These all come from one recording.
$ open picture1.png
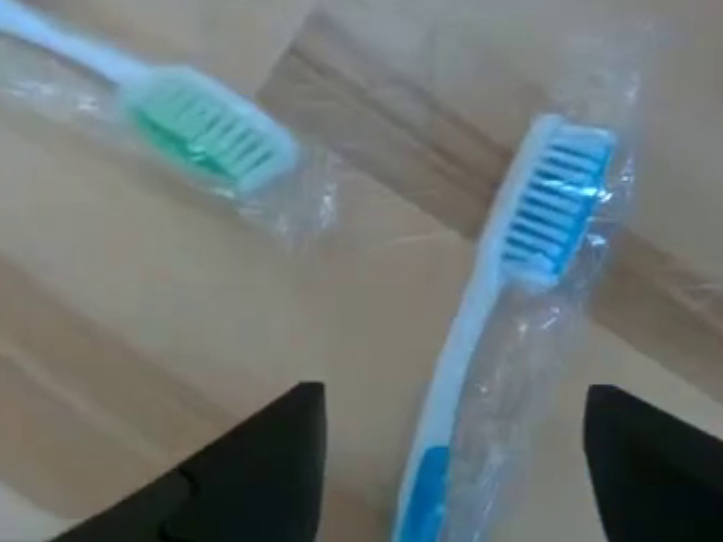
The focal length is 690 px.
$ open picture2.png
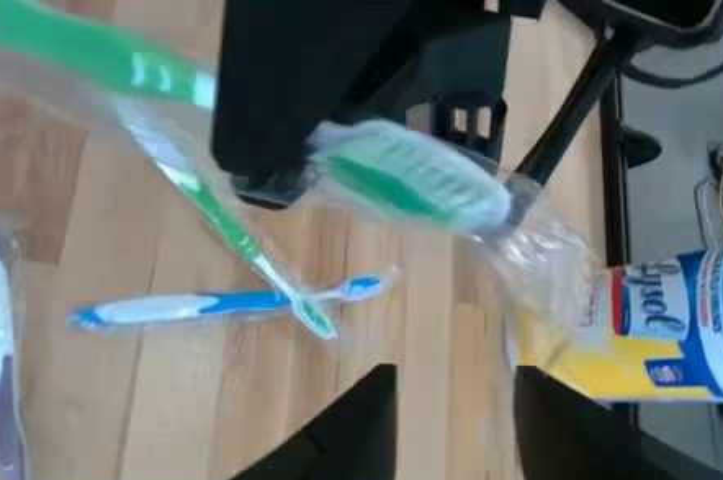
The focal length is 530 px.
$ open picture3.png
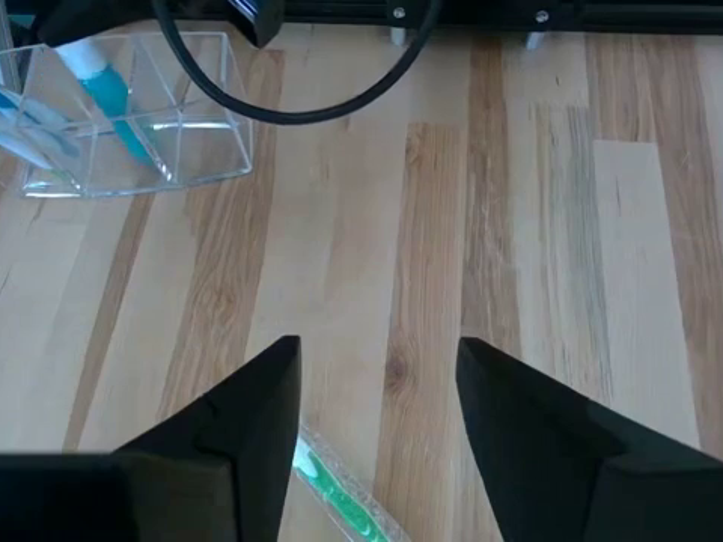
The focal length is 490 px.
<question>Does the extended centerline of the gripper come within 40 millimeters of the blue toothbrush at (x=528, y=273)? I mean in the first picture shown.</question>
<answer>Yes.</answer>
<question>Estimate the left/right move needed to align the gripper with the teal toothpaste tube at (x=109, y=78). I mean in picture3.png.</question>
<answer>Left by 151 millimeters.</answer>
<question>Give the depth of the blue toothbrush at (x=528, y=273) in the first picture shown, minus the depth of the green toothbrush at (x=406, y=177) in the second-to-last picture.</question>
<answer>44 millimeters.</answer>
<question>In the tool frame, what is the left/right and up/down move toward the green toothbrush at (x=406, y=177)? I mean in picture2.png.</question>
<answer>Left by 10 millimeters, up by 44 millimeters.</answer>
